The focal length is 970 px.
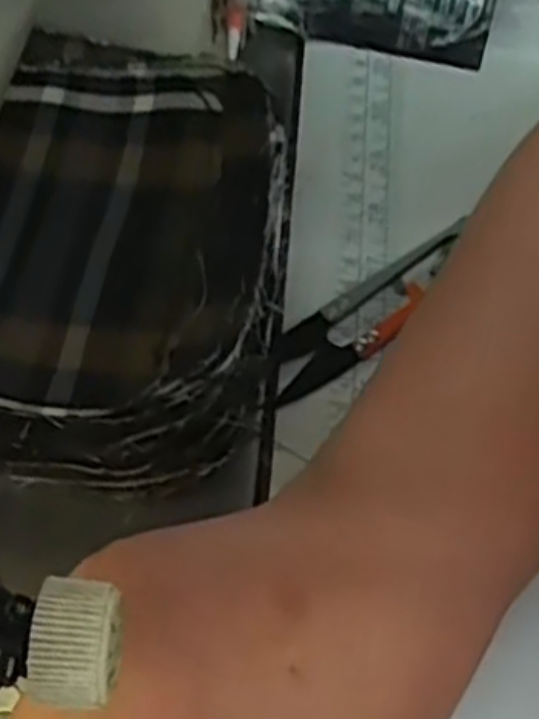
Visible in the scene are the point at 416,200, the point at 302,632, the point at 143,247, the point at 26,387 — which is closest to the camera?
the point at 302,632

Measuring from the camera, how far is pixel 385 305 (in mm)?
333

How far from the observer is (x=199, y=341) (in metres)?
0.256

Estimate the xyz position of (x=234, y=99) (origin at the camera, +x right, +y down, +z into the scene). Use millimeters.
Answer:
(-10, -73, 295)

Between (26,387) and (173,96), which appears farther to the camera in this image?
(173,96)

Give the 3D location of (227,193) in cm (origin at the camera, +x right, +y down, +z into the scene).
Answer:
(-1.2, -4.5, 28.3)

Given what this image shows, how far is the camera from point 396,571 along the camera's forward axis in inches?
8.30

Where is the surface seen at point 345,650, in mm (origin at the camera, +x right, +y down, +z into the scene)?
(16, 62, 198)

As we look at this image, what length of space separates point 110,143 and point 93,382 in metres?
0.083

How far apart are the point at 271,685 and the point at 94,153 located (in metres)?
0.174

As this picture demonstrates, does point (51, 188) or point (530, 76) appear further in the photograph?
point (530, 76)

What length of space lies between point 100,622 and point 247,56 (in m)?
0.306

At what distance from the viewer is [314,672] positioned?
19.5 cm

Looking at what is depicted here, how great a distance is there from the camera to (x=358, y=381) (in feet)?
1.043

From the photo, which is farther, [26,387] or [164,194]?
[164,194]

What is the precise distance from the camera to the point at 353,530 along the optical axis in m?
0.216

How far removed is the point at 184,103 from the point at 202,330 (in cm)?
7.8

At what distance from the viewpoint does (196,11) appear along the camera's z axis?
13.66 inches

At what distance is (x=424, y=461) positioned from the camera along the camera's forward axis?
22.6 centimetres

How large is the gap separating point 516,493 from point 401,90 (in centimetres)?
20.7

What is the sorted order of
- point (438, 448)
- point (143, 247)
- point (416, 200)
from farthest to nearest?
point (416, 200) > point (143, 247) > point (438, 448)

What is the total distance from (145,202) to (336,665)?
149mm

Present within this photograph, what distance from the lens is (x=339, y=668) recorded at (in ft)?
0.644
